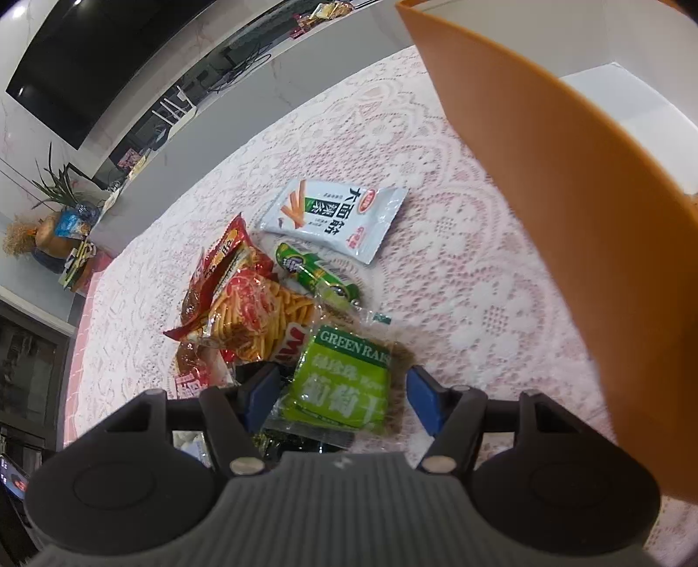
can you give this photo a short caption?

a robot gripper hovering by a pile of snack packets on a lace-patterned table.

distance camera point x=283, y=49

105.9 cm from the camera.

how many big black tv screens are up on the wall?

just one

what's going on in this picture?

a black gripper with blue-tipped fingers is reaching over a pile of colorful snack packets on a lacy tablecloth, with an orange-sided box on the right.

